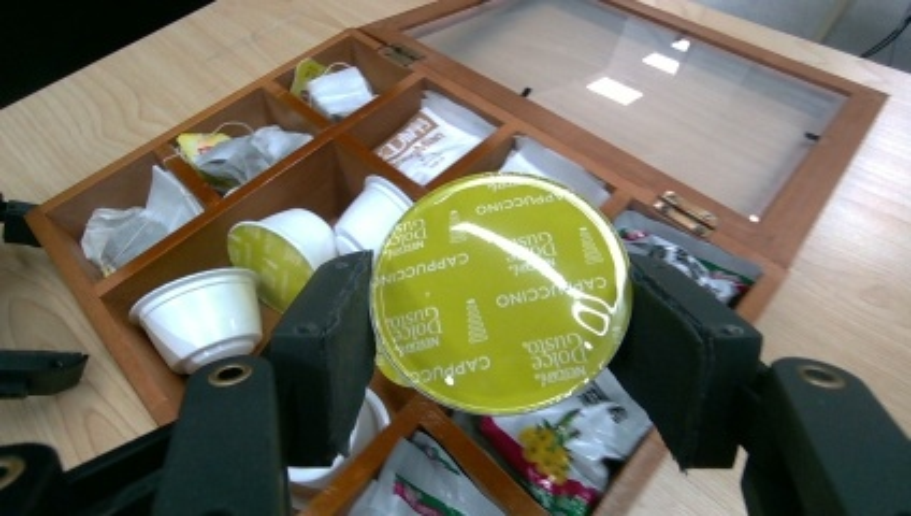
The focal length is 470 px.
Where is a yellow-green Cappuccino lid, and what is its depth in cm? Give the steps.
Pixel: (501, 289)
Edge pixels: (372, 294), (630, 294)
Apparent span = 630 - 372 = 258 px
True span: about 4.7 cm
Distance from the camera = focal length * true span / apparent span = 470 * 4.7 / 258 = 8.6 cm
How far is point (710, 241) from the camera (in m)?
0.183
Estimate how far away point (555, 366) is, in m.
0.082
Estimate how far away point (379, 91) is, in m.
0.273
